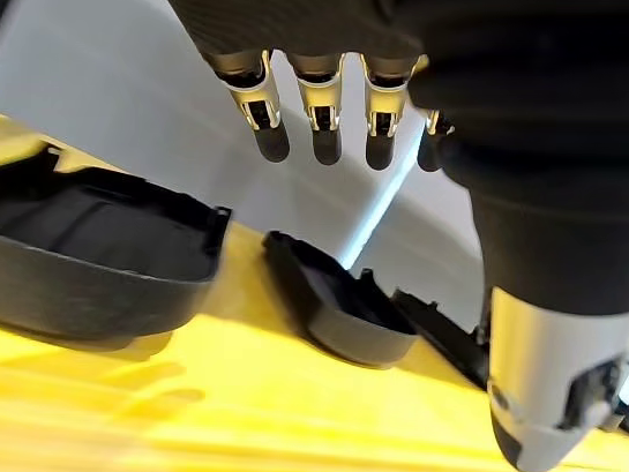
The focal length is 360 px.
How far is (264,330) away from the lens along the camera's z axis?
282mm

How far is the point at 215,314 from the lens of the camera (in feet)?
0.878

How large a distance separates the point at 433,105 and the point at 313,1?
0.031 meters

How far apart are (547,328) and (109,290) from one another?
16.2 centimetres

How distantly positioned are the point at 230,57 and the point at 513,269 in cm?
11.0

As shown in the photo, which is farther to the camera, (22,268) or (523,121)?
(22,268)

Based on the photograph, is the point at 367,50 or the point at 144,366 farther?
the point at 144,366

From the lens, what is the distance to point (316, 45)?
0.083 meters

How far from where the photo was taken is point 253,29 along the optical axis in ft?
0.284

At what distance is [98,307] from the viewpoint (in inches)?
6.36

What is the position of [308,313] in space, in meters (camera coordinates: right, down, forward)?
(-0.005, 0.068, 0.312)

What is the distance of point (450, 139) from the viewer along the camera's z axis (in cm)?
6.6

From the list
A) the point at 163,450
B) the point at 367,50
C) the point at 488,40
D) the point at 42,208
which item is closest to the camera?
the point at 488,40

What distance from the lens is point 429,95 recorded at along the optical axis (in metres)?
0.063

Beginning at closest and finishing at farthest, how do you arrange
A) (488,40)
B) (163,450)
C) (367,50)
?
(488,40), (367,50), (163,450)

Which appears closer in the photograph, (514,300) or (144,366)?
(514,300)

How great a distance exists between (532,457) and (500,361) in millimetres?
24

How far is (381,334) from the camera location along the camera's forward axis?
1.007 ft

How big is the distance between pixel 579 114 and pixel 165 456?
0.174 metres

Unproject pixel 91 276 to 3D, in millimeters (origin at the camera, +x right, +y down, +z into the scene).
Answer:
(-91, 17, 156)

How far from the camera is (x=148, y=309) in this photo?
17.2 cm

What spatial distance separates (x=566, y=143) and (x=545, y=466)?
7.1 cm

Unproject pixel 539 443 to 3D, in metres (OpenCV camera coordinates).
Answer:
(0.047, 0.044, 0.071)
